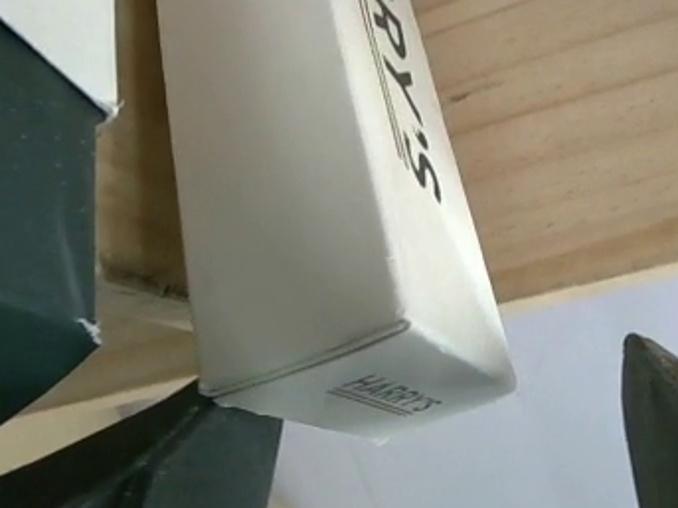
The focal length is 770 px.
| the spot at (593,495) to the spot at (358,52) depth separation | 0.26 m. |
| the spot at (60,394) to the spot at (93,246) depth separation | 0.15 m. |
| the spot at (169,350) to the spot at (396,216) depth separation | 0.11 m. |
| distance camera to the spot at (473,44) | 0.20 m. |
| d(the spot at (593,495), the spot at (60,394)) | 0.27 m. |
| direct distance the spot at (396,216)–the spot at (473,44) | 0.10 m. |
